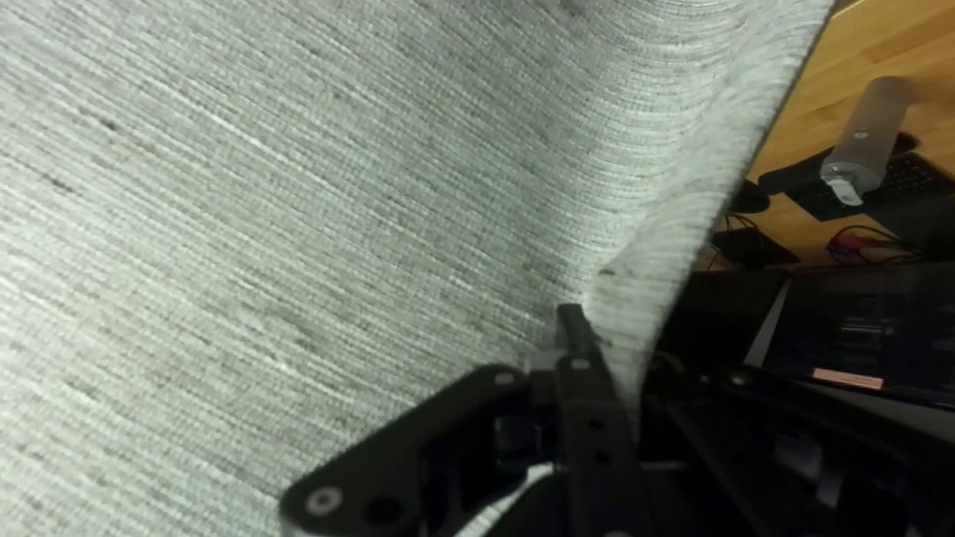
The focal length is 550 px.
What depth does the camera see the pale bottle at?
around 97.3 centimeters

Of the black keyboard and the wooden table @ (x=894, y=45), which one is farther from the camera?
the black keyboard

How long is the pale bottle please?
around 24.5 centimeters

